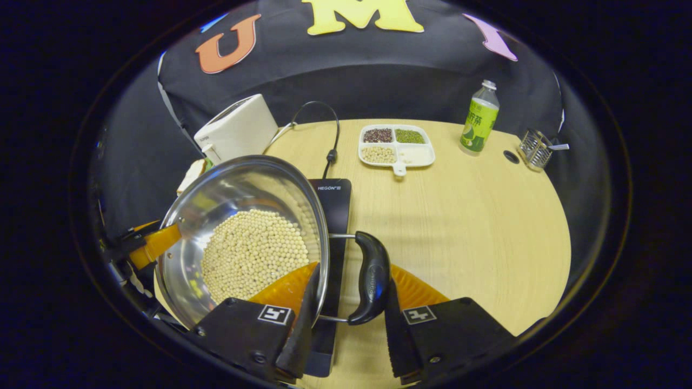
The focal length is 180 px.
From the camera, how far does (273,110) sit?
0.526m

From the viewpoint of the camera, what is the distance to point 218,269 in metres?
0.173

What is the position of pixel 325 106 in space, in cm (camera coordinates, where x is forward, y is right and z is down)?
(51.7, -7.7, -36.4)

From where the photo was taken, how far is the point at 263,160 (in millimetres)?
186

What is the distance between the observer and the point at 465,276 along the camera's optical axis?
18.1 cm

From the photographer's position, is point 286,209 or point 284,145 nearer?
point 286,209

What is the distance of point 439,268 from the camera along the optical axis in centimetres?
19.9

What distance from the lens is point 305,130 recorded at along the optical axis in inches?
18.10

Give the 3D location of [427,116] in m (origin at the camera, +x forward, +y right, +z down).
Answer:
(0.503, 0.287, -0.333)

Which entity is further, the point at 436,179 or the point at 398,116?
the point at 398,116

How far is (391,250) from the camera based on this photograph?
9.08 inches

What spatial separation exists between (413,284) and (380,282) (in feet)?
0.078

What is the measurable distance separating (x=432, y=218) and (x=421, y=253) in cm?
6.7

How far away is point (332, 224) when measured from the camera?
8.30 inches

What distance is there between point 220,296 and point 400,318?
224 mm

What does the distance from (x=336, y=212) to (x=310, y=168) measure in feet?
0.563

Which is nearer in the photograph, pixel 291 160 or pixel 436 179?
pixel 436 179

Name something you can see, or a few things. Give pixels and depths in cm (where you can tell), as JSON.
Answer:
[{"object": "black cable", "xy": [332, 155]}, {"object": "green bottle", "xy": [479, 119], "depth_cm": 23.7}, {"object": "small metal rack", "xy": [535, 148]}, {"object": "pot", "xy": [232, 186], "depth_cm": 21.2}, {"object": "wooden table", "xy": [476, 216], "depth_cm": 23.4}]
